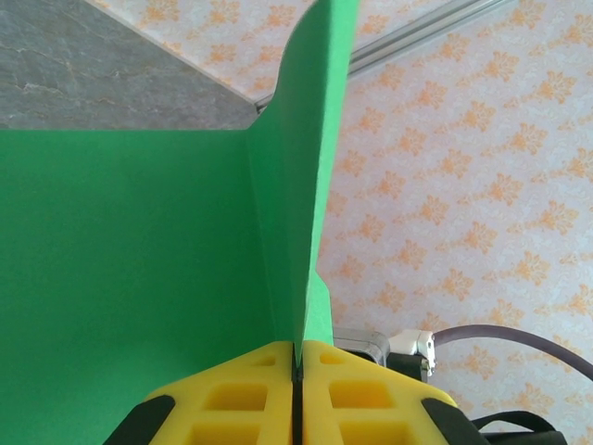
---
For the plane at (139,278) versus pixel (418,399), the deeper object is the plane at (139,278).
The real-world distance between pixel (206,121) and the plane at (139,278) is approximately 52 cm.
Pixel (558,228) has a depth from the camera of 60 cm.
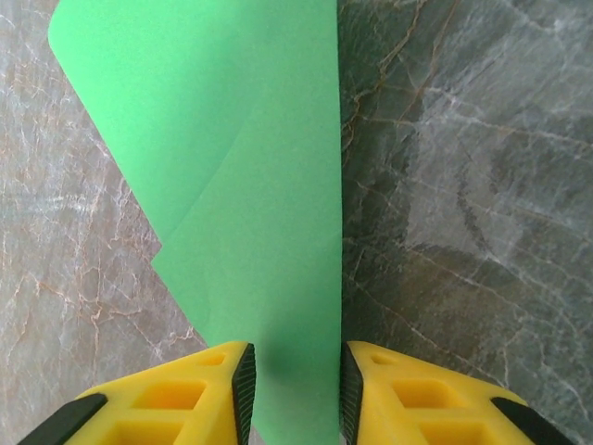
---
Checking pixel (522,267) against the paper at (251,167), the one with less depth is pixel (522,267).
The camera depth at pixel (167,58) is 13 cm.
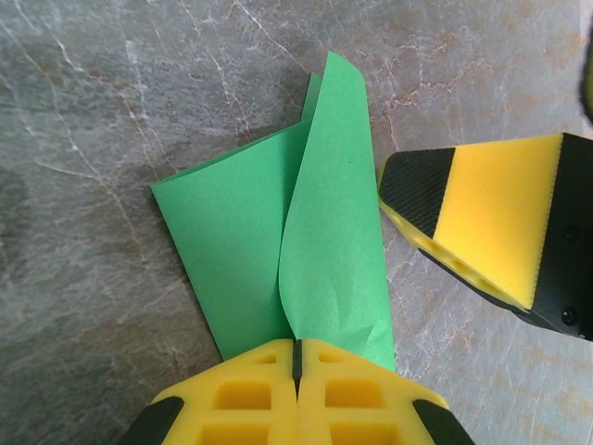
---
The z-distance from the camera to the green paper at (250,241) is 8 cm.
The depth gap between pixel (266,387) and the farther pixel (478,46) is 14 cm.
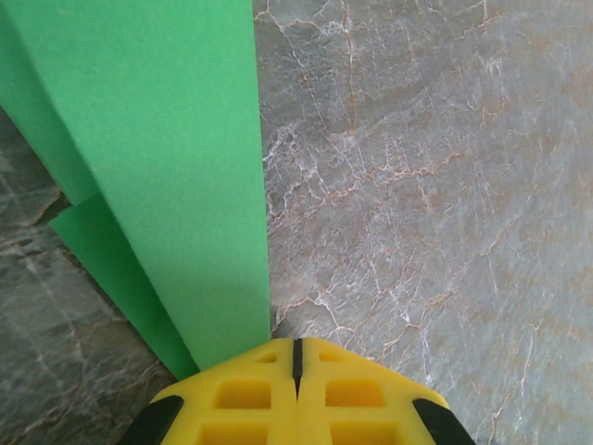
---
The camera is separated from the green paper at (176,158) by 7 cm.
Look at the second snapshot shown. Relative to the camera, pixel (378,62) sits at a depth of 9 cm.
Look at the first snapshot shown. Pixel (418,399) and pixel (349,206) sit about 71 cm from each other.
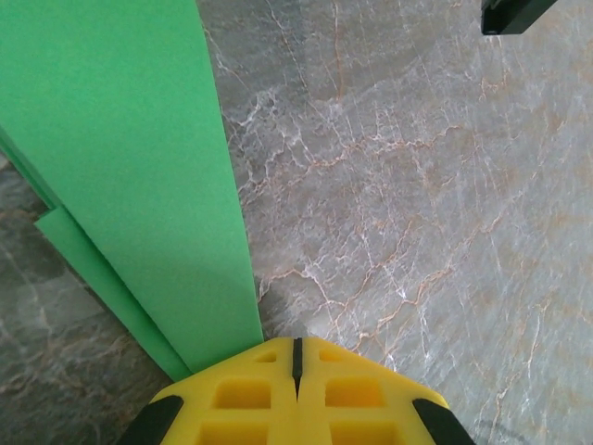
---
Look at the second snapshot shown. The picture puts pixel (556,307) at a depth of 8 cm.
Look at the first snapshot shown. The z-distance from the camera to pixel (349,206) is 76 cm.
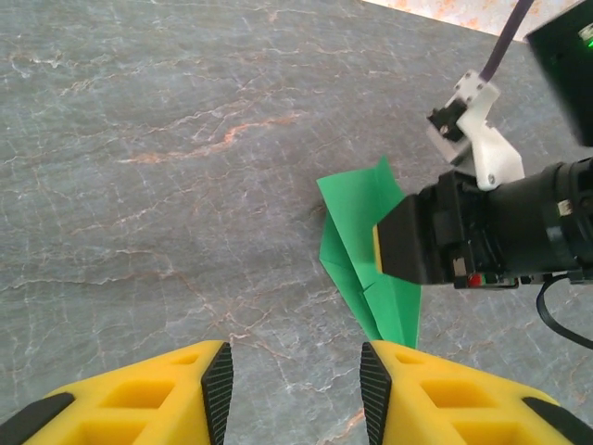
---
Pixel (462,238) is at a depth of 20 cm.
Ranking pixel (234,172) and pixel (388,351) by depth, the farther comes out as pixel (234,172).
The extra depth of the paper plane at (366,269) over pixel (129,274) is 4 cm.
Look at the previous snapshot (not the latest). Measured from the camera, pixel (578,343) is 29 cm away.
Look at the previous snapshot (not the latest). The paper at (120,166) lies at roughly 7 cm from the camera.
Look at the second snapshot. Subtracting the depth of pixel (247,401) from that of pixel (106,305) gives 9 cm.
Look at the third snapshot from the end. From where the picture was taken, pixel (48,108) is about 6 cm away.
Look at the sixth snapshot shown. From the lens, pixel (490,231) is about 21 cm away.
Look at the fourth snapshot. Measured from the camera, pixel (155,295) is 7 cm away.
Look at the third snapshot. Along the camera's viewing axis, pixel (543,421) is 31 cm out.
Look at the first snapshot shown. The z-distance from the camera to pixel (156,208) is 14 cm.
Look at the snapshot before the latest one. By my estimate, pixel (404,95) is 14 cm from the camera.
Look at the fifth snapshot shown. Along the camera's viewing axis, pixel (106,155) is 6 cm out.
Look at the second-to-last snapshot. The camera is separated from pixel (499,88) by 20 cm.
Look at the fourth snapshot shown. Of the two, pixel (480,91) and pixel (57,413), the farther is pixel (480,91).
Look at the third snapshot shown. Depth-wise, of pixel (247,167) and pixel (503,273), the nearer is pixel (247,167).
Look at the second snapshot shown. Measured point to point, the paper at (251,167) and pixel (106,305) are 12 cm apart.
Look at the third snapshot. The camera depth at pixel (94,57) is 7 cm.
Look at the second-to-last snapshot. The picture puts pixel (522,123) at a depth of 22 cm.
